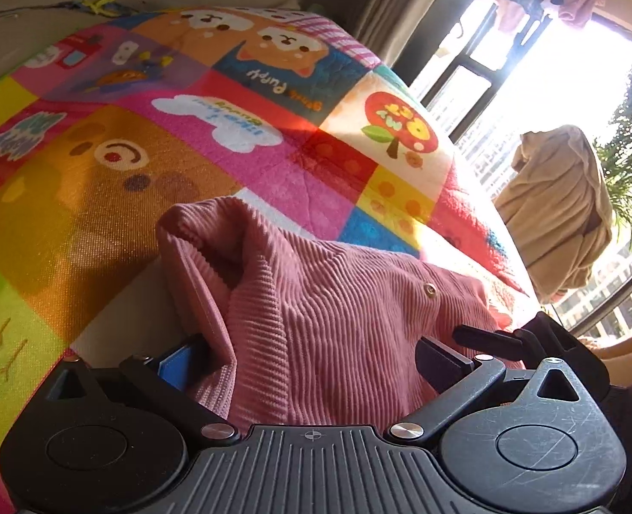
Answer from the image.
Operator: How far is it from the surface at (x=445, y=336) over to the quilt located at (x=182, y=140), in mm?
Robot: 282mm
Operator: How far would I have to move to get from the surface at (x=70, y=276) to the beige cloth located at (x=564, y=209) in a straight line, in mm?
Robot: 1154mm
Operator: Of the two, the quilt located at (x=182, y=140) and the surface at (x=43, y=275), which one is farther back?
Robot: the quilt located at (x=182, y=140)
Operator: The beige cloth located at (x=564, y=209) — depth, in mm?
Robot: 797mm
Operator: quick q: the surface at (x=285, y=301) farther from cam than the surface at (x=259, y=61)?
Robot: no
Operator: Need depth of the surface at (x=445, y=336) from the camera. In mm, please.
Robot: 211mm
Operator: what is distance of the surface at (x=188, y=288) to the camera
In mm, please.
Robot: 142mm
